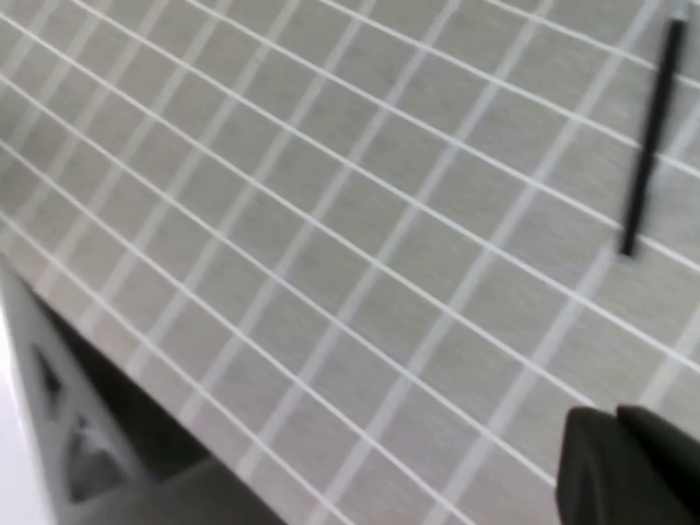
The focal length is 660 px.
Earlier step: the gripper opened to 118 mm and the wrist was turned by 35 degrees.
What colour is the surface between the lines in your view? Greyish beige.
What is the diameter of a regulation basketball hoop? A regulation basketball hoop is 18 inches, or about 46 cm, in diameter.
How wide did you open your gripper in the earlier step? I opened the gripper to 118 mm.
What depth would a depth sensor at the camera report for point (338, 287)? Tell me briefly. Estimated at 0.374 m.
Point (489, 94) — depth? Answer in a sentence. I'd estimate 0.373 m.
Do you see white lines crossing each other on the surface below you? Yes, they form a grid.
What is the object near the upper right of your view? It is a thin, dark stick that looks like a pen.
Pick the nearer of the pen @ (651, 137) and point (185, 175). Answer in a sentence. That's the pen @ (651, 137).
